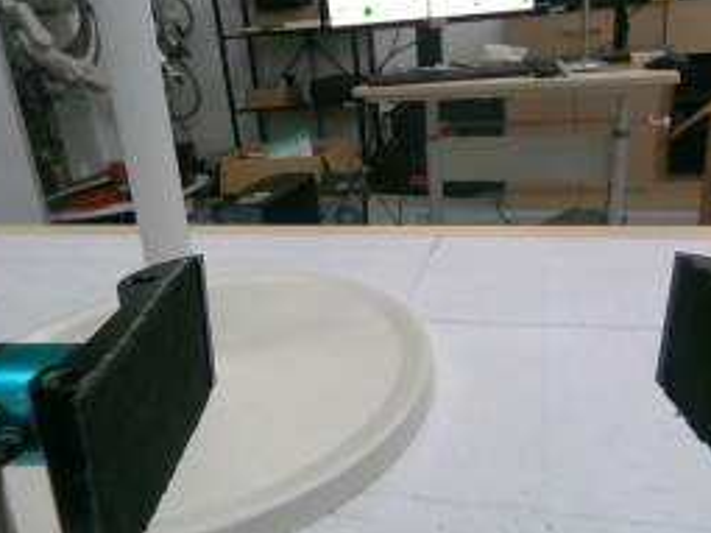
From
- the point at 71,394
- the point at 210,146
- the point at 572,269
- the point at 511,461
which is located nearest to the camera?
the point at 71,394

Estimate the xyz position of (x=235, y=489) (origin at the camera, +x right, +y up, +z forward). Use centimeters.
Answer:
(-3.7, -6.9, 18.9)

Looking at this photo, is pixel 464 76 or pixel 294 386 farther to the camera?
pixel 464 76

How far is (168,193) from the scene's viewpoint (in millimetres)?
238

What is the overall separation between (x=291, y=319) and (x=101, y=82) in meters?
2.777

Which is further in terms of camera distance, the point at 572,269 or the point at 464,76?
the point at 464,76

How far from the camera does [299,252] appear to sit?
16.66 inches

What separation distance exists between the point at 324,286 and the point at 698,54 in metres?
2.417

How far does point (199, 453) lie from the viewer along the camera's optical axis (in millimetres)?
208

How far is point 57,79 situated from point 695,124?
8.781 feet

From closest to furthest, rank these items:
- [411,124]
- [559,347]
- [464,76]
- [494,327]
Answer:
[559,347] < [494,327] < [464,76] < [411,124]

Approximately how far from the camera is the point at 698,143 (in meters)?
2.309

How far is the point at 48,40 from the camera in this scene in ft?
8.446

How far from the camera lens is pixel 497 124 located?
2491 mm

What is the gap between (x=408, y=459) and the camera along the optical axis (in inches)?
8.26

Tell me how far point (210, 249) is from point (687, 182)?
2.404m

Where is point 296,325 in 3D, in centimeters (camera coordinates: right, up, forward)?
(-2.8, -2.8, 29.4)

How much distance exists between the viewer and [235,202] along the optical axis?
173.3 cm

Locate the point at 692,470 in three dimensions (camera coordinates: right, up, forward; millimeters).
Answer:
(108, -65, 190)

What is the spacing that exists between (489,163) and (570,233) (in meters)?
1.603

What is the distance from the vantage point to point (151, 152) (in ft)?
0.757

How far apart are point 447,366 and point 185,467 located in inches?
4.58

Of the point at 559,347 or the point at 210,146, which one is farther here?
the point at 210,146
